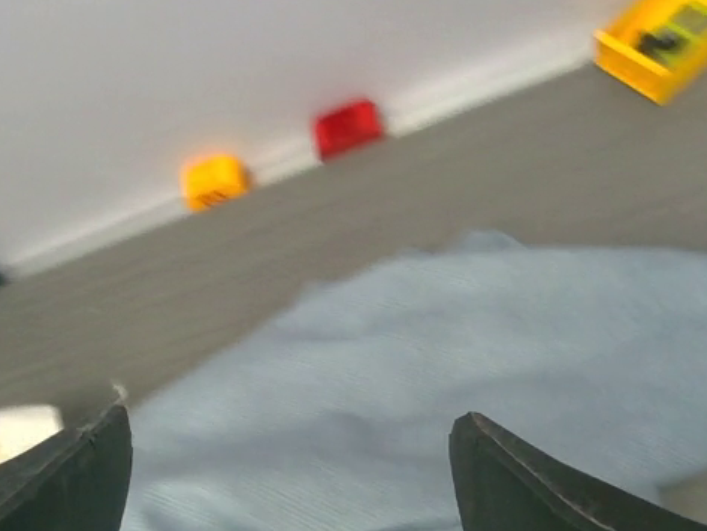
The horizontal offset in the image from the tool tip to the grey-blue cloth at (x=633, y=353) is 0.200 metres to the right.
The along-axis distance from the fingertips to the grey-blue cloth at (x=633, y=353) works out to 0.159 metres.
